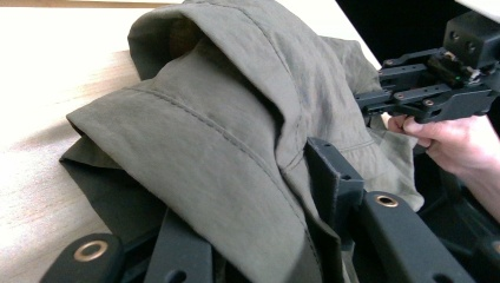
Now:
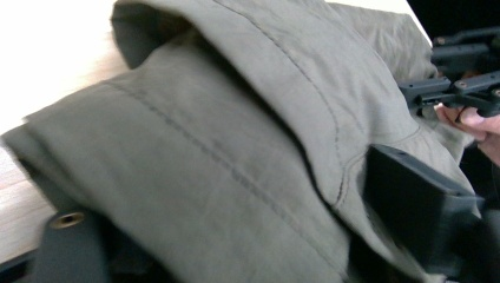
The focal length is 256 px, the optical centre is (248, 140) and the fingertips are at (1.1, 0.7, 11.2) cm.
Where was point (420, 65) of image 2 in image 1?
[367, 86]
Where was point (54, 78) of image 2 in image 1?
out of view
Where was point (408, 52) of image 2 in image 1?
[356, 78]
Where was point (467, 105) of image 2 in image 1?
[408, 115]
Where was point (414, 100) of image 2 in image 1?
[362, 110]
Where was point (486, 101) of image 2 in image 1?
[420, 110]
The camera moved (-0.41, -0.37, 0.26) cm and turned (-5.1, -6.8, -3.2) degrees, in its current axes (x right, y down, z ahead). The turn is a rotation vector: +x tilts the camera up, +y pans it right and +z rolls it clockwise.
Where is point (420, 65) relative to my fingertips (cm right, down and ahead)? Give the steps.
Match in image 1: (367, 86)
Lens distortion: small
With the camera's turn undone = (367, 86) rotated by (5.1, 6.8, 3.2) degrees = (414, 65)
Parallax in x = 414 - 420 = -6 px, too small to triangulate
Depth ~ 20.6 cm
Right of the camera ~ 14.0 cm
Down from the camera ~ -6.2 cm
From the fingertips = (right, down, depth) - fingertips = (14.0, -6.2, 20.6) - (1.1, 0.7, 11.2) = (12.9, -6.9, 9.4) cm
If I closed now, would that point be between the fingertips? no
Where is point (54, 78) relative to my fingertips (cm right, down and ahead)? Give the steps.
Match in image 1: out of view, so can't triangulate
Depth ~ 9.4 cm
Right of the camera = (x - centre x) * depth / focal length = (54 - 248) * 9.4 / 256 = -7.1 cm
Down from the camera = (y - centre y) * depth / focal length = (78 - 140) * 9.4 / 256 = -2.3 cm
From the fingertips = (right, down, depth) - fingertips = (-7.1, -2.3, 9.4) - (1.1, 0.7, 11.2) = (-8.2, -3.0, -1.8) cm
If I closed now, would that point be between the fingertips? no
